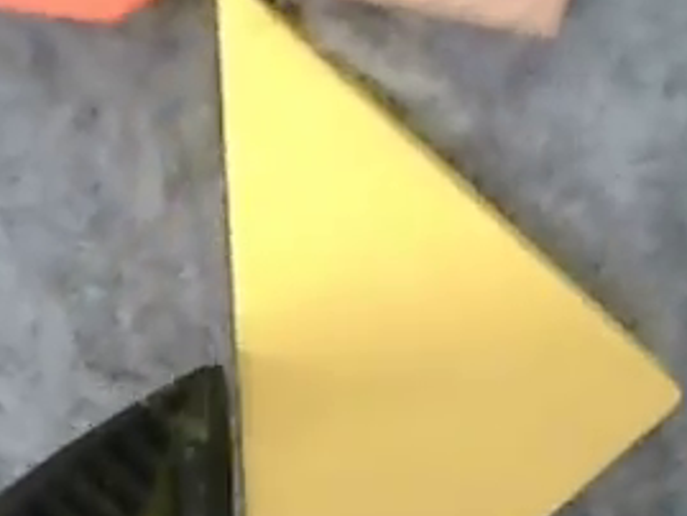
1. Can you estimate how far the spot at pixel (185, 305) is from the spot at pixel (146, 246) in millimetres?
8 millimeters.
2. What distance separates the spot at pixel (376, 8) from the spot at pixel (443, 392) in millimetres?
41 millimeters.
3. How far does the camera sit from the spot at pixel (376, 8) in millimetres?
117 millimeters.
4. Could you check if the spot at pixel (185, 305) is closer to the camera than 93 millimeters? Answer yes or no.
No.
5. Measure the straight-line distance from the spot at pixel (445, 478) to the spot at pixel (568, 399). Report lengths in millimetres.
16 millimeters.
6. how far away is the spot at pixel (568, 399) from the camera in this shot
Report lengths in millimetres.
125 millimeters.
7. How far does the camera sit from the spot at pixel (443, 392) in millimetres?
124 millimeters.
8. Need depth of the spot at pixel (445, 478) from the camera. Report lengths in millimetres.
127 millimeters.
